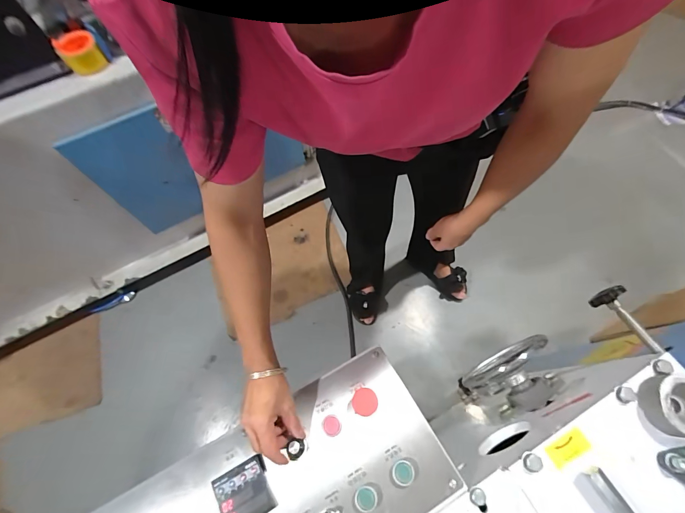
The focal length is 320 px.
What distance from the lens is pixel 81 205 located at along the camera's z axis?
93.8 centimetres

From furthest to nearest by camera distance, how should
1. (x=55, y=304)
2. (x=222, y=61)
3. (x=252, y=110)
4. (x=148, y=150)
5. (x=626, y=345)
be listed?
(x=55, y=304) > (x=148, y=150) > (x=626, y=345) > (x=252, y=110) > (x=222, y=61)

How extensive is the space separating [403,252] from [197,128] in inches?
41.79

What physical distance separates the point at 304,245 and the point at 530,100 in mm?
1067

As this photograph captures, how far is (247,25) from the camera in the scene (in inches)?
7.98

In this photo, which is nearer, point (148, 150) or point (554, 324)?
point (148, 150)

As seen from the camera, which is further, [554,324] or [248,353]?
[554,324]

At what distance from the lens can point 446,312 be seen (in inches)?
49.49

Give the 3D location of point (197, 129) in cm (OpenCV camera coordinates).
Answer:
(-11.0, -9.7, 24.3)

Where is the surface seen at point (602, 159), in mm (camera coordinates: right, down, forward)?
(1298, -487, 1600)

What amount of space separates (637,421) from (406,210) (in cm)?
60.2

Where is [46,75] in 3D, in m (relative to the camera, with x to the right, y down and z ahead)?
(-0.674, -0.413, 0.730)

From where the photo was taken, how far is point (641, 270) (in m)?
1.321

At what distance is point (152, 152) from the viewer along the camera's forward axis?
0.917 m

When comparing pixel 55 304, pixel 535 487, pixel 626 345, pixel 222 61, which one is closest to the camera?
pixel 222 61

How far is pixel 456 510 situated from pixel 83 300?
134.9 centimetres

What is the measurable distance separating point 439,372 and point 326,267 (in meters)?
0.599

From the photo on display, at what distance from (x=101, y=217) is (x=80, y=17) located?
0.551 m

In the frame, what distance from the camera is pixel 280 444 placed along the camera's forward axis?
461mm

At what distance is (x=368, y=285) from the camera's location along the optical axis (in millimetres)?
1152

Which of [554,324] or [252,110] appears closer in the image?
[252,110]

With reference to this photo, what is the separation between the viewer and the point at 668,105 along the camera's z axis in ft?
5.133

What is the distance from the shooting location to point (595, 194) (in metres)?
1.533
